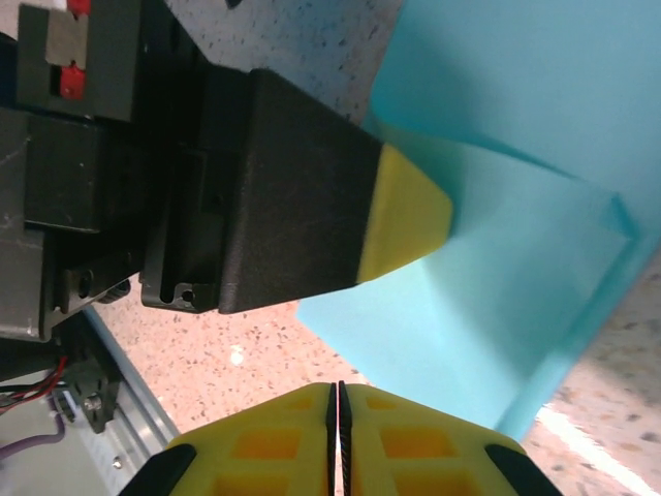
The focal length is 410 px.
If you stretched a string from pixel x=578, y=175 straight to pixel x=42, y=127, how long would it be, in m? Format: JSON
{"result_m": 0.120}
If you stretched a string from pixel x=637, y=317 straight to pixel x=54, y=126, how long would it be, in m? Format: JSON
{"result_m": 0.133}
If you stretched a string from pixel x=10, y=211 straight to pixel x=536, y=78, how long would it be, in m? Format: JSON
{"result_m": 0.125}
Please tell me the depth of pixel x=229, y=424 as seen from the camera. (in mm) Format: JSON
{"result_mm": 69}
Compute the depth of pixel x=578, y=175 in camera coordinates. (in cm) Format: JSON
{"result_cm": 10.6}
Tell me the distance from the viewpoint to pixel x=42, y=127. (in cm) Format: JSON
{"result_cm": 6.7}
